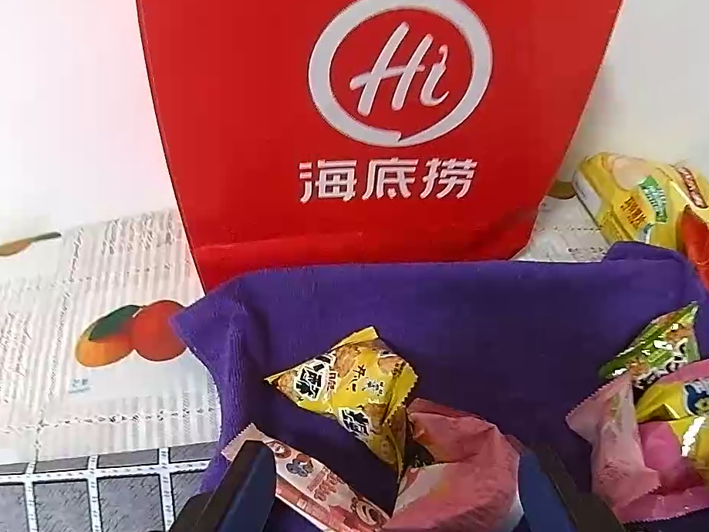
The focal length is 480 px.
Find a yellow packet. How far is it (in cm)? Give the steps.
Position in the image: (359, 383)
Endpoints: (336, 420), (387, 346)
Size in pixels = √((387 - 336)² + (420 - 346)²) = 90 px
True size ≈ 4.3 cm
Depth = focal length · true size / size in pixels = 480 · 4.3 / 90 = 22.9 cm
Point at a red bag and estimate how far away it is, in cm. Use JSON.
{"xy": [376, 17], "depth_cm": 16.6}
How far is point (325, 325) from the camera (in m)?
0.273
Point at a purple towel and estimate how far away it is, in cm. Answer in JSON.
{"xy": [510, 344], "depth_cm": 29.3}
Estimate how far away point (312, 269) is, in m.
0.270
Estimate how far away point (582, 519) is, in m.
0.081
